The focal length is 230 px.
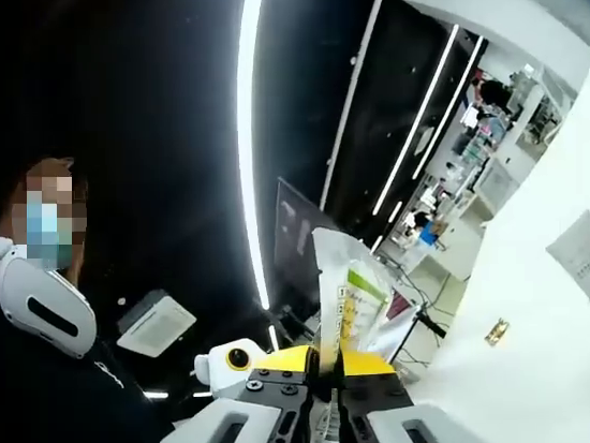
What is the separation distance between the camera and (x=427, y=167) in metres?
5.033

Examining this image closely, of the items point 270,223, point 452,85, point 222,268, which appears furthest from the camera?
point 452,85

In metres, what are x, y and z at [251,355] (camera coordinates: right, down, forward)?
(-0.050, 0.137, 0.203)

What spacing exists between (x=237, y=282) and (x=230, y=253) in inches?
27.98

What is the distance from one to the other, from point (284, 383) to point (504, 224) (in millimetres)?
1063

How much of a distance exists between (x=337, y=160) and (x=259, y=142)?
1.638 m

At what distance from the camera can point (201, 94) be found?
5.622 ft

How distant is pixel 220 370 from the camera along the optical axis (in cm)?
18.2

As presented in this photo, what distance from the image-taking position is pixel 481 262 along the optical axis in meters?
0.689

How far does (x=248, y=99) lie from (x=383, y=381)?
7.030ft

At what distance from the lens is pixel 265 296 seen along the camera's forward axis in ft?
13.695

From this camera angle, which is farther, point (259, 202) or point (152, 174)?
point (259, 202)

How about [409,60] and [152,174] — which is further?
[409,60]

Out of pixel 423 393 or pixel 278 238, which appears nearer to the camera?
pixel 423 393

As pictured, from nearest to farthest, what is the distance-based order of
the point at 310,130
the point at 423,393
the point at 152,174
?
the point at 423,393, the point at 152,174, the point at 310,130

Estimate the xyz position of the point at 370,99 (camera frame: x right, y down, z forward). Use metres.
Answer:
(1.143, -2.031, 3.155)

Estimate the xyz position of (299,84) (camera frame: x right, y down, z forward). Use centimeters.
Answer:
(-0.1, -161.2, 230.2)

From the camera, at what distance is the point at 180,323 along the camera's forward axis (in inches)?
99.87

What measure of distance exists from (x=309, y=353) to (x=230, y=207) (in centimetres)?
277.0

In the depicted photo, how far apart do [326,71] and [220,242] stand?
2598 millimetres

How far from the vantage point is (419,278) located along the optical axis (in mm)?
3305

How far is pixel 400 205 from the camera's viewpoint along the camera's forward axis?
526.5 centimetres

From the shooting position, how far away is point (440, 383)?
36.4cm
